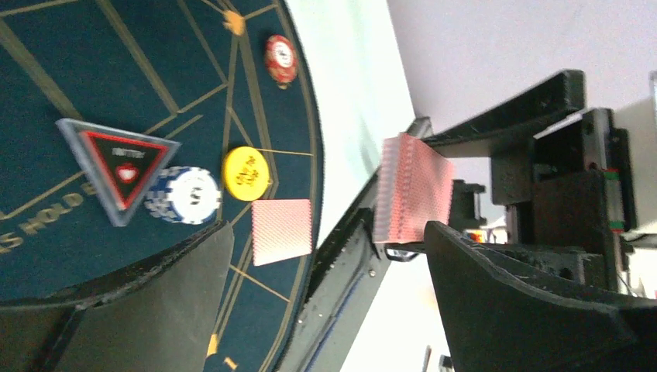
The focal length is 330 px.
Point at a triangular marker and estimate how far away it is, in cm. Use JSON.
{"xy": [122, 158], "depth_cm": 21.5}
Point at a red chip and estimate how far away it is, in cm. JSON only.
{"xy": [279, 52], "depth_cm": 34.8}
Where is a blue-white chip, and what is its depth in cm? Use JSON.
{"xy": [184, 195], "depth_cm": 22.6}
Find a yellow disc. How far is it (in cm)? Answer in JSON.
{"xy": [245, 163], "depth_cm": 30.6}
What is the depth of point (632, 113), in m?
0.156
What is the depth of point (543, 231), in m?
0.189
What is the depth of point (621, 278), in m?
0.152
